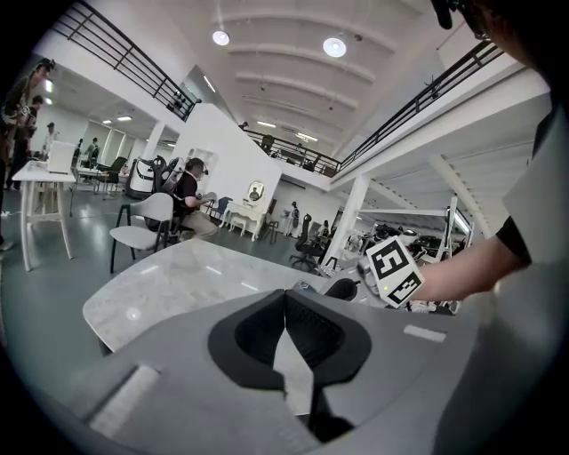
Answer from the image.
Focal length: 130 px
Query: Which object lies further away from the lens, pixel (300, 134) or pixel (260, 263)?
(A) pixel (300, 134) (B) pixel (260, 263)
Result: (A) pixel (300, 134)
Query: Going by depth from the camera, is pixel (267, 111) the nearer one relative to pixel (202, 236)?
(A) No (B) Yes
Result: (A) No
Query: Which is closer: pixel (396, 211), pixel (363, 178)?
(A) pixel (396, 211) (B) pixel (363, 178)
Result: (A) pixel (396, 211)
Query: How far back from the lens is pixel (241, 145)?
(A) 2.10 m (B) 3.71 m (C) 1.19 m (D) 6.56 m
Result: (B) 3.71 m
